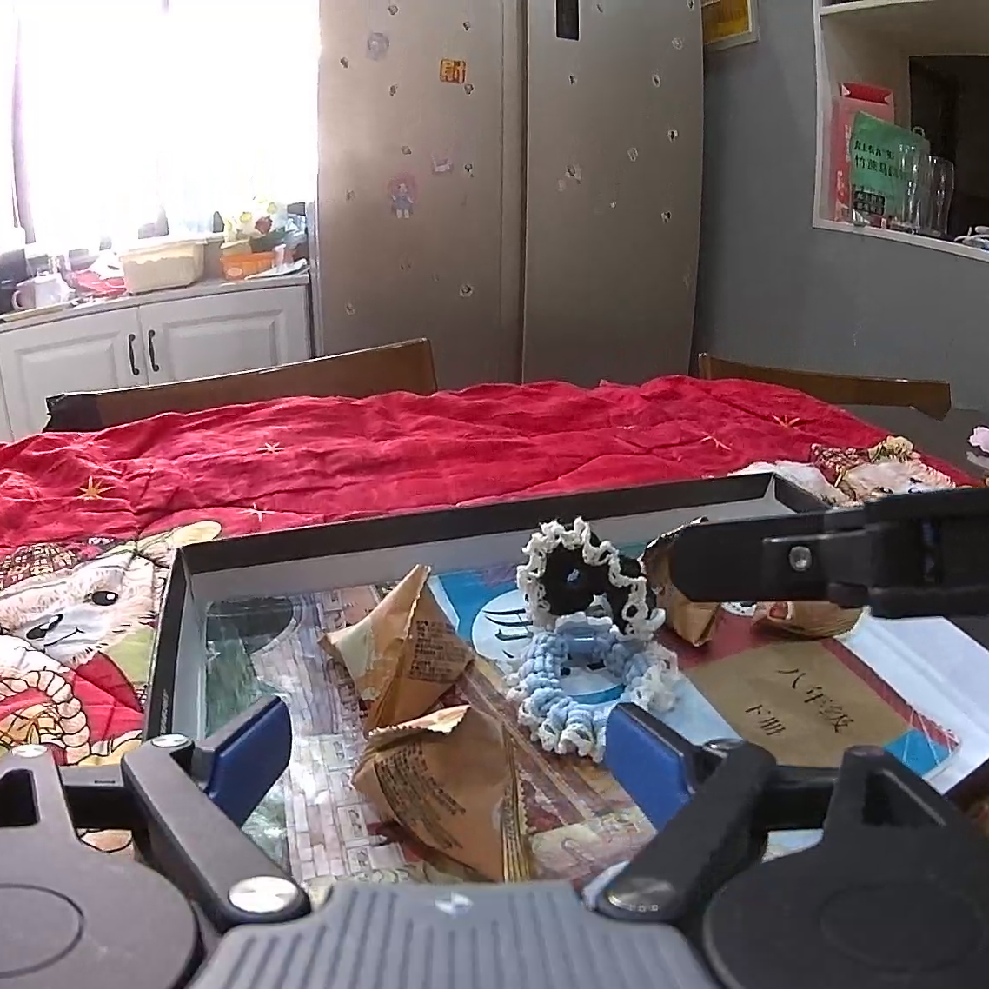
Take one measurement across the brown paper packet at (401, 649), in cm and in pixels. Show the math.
Actual size ≈ 3.8 cm
Edges: (351, 677), (450, 624)
Size in the image = √((450 - 351)² + (677 - 624)²) = 112 px
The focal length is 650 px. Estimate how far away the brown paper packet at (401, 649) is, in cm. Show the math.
Distance from the camera = focal length · actual size / size in the image = 650 · 3.8 / 112 = 22.1 cm
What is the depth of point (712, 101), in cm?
124.6
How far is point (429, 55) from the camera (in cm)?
104.6
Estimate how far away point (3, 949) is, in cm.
4.2
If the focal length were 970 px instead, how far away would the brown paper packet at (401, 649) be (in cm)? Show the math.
Distance from the camera = focal length · actual size / size in the image = 970 · 3.8 / 112 = 32.9 cm
